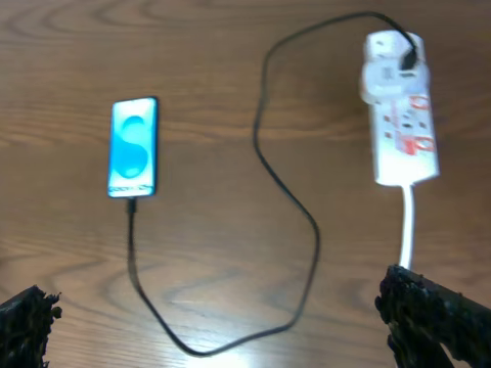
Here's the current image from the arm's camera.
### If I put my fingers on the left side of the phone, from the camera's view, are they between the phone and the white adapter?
no

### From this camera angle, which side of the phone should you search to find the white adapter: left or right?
right

